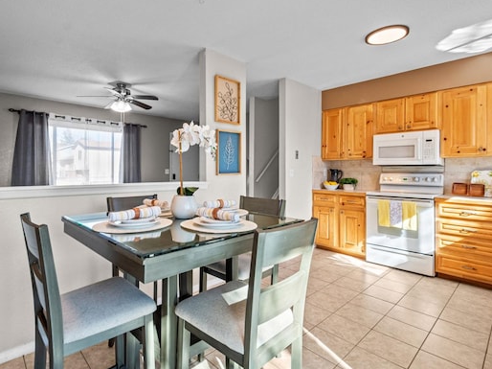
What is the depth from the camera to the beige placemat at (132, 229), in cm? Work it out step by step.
Opposite edges: (92, 229), (172, 224)
Physical size parallel to the image plane ≈ 37.3 cm
Size in the image = √((172 − 92)² + (229 − 224)²) = 80 px
Focal length ≈ 280 px
Distance = focal length × physical size / size in the image = 280 × 37.3 / 80 = 130.6 cm
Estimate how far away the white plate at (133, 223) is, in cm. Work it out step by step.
Opposite edges: (109, 225), (157, 221)
Physical size parallel to the image plane ≈ 22.9 cm
Size in the image = √((157 − 109)² + (225 − 221)²) = 48 px
Distance = focal length × physical size / size in the image = 280 × 22.9 / 48 = 133.6 cm
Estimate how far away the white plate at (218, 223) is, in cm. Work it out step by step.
Opposite edges: (195, 219), (241, 222)
Physical size parallel to the image plane ≈ 22.5 cm
Size in the image = √((241 − 195)² + (222 − 219)²) = 46 px
Distance = focal length × physical size / size in the image = 280 × 22.5 / 46 = 137.0 cm
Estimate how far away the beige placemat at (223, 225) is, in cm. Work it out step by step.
Opposite edges: (180, 225), (256, 227)
Physical size parallel to the image plane ≈ 36.5 cm
Size in the image = √((256 − 180)² + (227 − 225)²) = 76 px
Distance = focal length × physical size / size in the image = 280 × 36.5 / 76 = 134.5 cm
